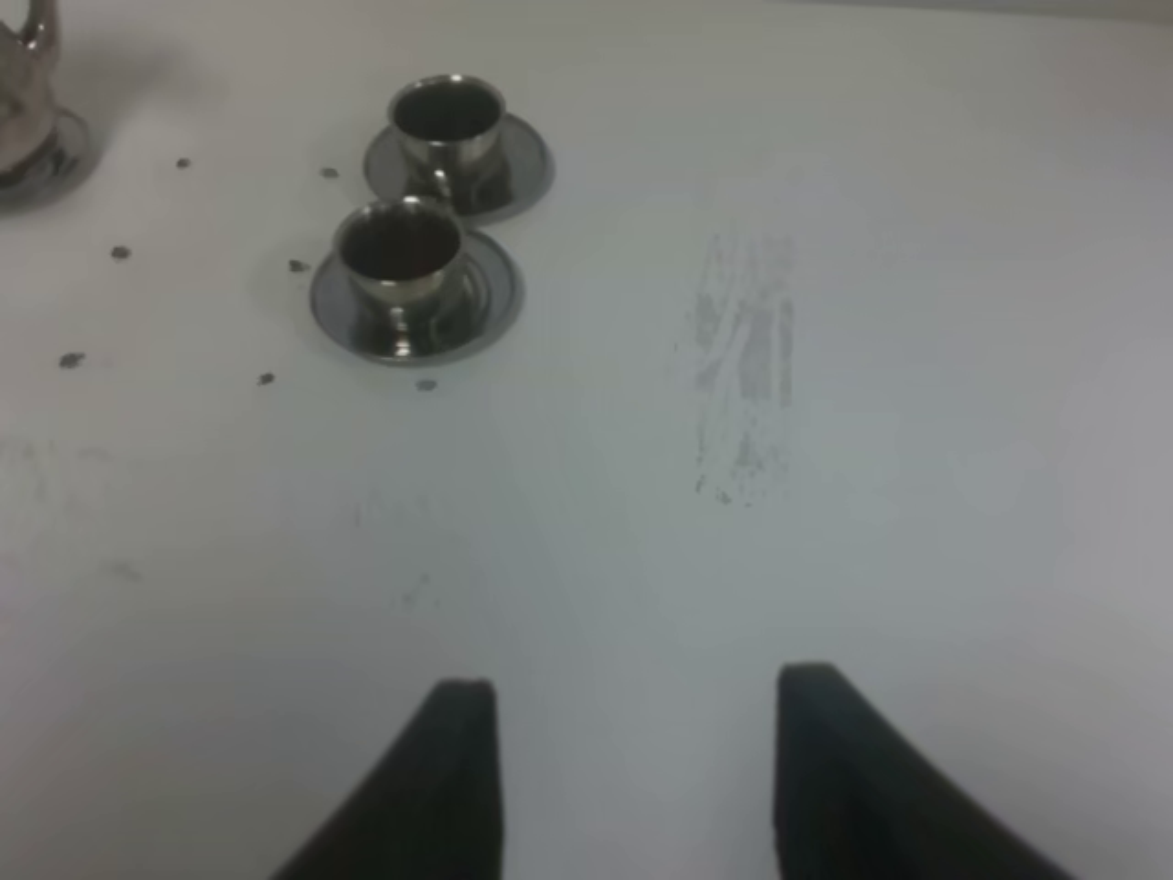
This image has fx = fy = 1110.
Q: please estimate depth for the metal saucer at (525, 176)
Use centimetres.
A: about 58.1 cm
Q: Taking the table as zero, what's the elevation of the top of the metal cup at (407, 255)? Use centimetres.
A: about 4.2 cm
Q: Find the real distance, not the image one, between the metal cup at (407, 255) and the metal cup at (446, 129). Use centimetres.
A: about 10.1 cm
